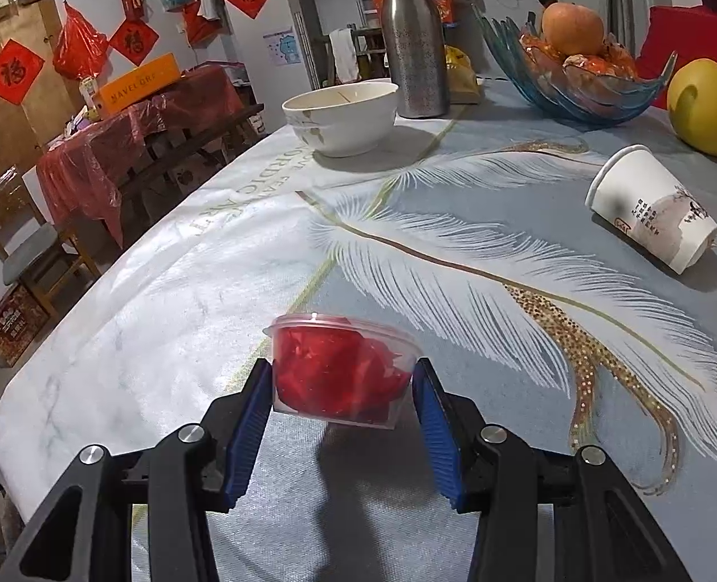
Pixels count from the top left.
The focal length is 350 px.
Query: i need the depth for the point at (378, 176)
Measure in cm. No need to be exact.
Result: 27 cm.
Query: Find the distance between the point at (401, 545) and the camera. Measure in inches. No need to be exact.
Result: 4 in.
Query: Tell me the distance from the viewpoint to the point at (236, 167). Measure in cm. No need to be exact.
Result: 36 cm.
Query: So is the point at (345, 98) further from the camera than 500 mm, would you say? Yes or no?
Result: No.
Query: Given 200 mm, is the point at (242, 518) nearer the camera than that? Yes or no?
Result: Yes.
